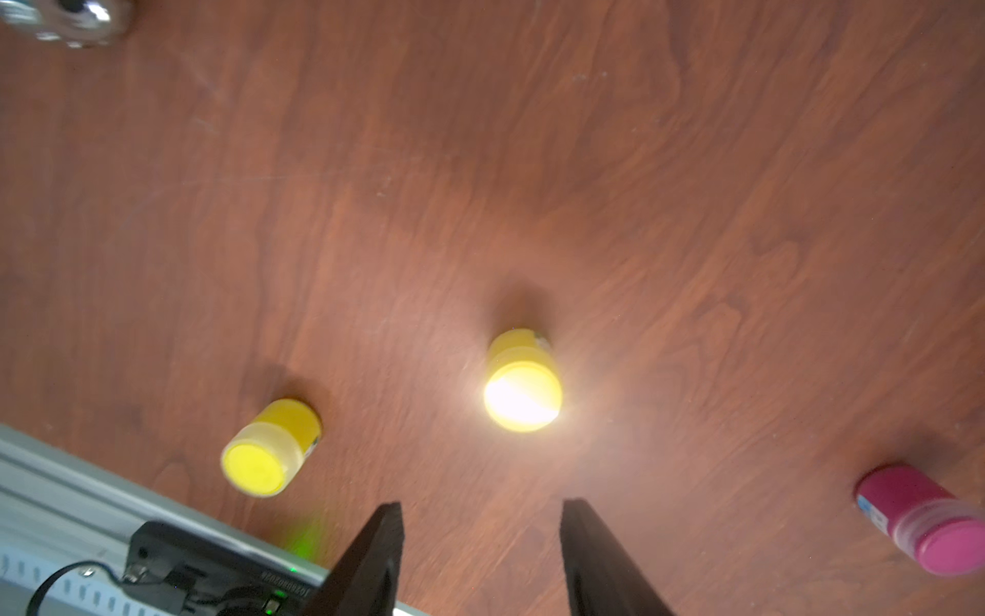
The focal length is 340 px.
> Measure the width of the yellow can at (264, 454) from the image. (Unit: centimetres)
3.3 cm.
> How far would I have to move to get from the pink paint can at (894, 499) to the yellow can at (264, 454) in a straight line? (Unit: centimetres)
31.1 cm.
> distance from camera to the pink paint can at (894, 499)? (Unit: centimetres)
17.1 cm.
